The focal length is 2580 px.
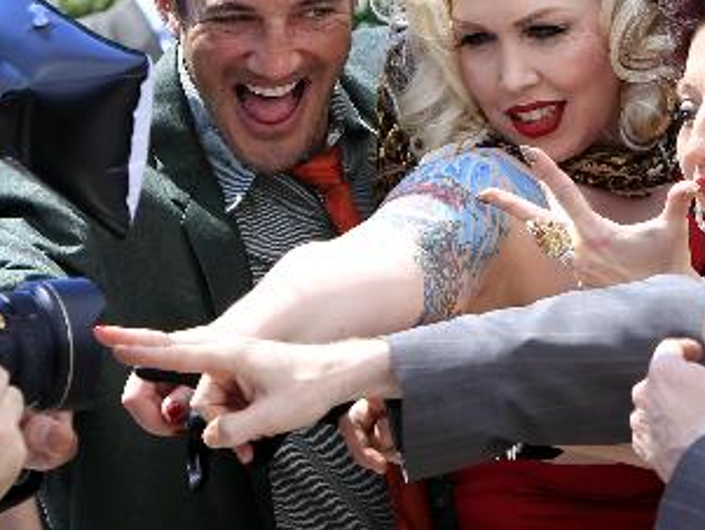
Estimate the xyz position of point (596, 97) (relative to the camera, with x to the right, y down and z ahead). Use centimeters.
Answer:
(37, -25, 392)

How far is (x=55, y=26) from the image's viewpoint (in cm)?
309

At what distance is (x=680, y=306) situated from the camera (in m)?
3.30

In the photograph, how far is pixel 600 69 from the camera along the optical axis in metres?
3.91

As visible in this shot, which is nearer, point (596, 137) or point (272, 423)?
point (272, 423)

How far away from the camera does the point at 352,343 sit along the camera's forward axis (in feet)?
10.7

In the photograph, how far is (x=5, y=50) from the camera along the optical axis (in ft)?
10.0

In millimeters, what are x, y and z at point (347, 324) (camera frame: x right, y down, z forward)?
(-6, 79, 3404)

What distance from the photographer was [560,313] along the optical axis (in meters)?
3.30

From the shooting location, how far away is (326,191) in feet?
13.4

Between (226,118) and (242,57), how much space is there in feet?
0.33

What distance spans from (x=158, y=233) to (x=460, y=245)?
572 millimetres

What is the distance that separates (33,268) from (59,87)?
0.77 metres

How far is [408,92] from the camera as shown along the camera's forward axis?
13.1 ft

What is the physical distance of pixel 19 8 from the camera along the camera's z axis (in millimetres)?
3103

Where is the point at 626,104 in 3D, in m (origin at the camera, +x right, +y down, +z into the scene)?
(0.42, -0.25, 3.94)

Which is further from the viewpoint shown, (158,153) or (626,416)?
(158,153)

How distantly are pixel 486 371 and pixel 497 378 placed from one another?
0.06 ft

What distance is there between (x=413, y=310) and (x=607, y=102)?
0.64 metres

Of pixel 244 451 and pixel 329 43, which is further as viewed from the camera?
pixel 329 43

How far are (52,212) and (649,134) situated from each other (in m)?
0.91
